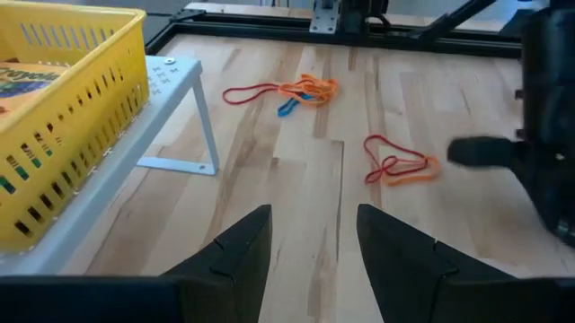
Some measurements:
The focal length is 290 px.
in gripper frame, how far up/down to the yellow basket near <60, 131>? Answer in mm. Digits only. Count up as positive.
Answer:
25
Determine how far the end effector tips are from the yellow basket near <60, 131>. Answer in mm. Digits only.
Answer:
120
